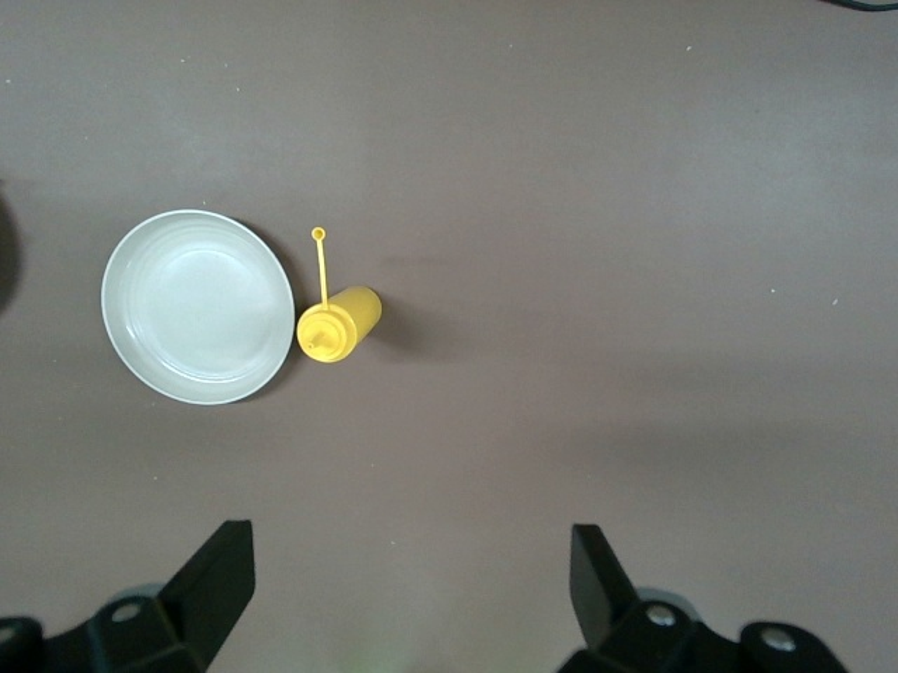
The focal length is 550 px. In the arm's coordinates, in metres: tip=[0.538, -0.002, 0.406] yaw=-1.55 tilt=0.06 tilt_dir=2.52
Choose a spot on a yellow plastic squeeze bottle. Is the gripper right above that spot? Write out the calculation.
Yellow plastic squeeze bottle: at (331, 328)
Spot straight below the gripper: (452, 331)
Error right in the image ≈ -0.087 m
Error up in the image ≈ 0.026 m
Image right, in the arm's axes = (cos(yaw), sin(yaw)) = (cos(-1.55), sin(-1.55)) = (0.021, -1.000)
Image up, in the arm's axes = (-sin(yaw), cos(yaw)) = (1.000, 0.021)
Move = error right · image right + error up · image up = -0.087 · (0.021, -1.000) + 0.026 · (1.000, 0.021) = (0.024, 0.088) m
Target = tip + move = (0.538, -0.002) + (0.024, 0.088) = (0.562, 0.086) m
Length of the move = √(0.024² + 0.088²) = 0.091 m
Lined up (within 0.02 m)? 0.091 ≥ 0.02, so no
